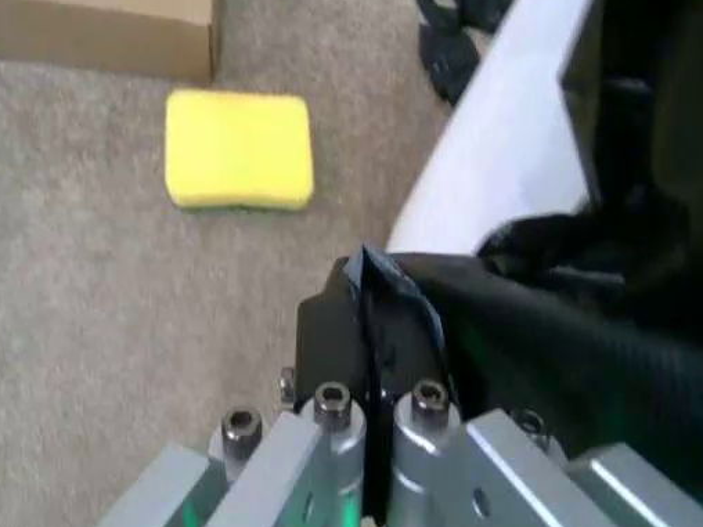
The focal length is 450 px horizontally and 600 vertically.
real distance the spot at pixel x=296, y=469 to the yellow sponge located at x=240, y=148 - 30.0 cm
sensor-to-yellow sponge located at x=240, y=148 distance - 34.6 cm
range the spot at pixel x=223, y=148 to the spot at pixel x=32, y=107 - 15.0 cm
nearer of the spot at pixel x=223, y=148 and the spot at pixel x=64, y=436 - the spot at pixel x=64, y=436
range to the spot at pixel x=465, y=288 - 12.4 cm
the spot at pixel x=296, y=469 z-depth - 7.1 cm
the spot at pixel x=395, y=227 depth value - 37.0 cm
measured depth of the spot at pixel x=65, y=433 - 28.2 cm
